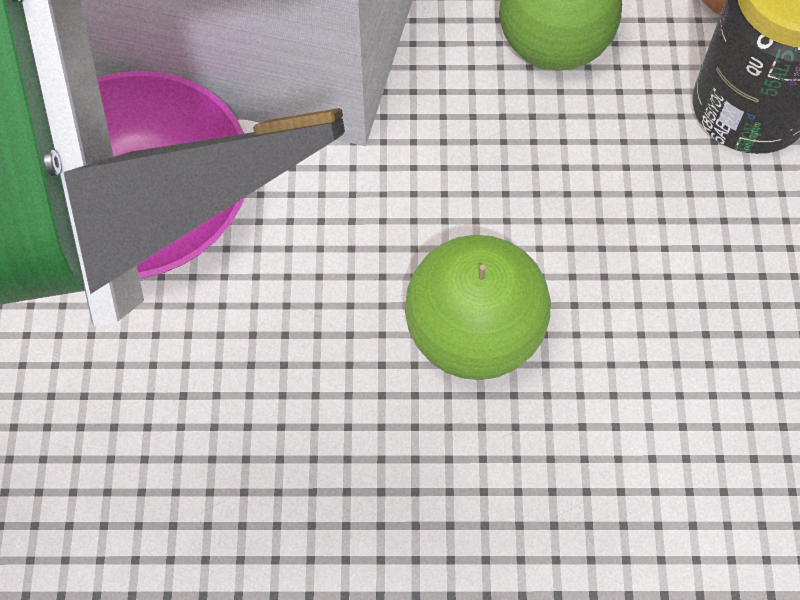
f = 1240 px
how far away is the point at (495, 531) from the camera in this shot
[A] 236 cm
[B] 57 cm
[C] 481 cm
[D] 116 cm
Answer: B
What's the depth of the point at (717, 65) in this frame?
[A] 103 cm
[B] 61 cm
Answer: B
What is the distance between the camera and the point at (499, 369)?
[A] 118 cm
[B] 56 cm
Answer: B
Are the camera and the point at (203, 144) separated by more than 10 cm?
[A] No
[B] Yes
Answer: B
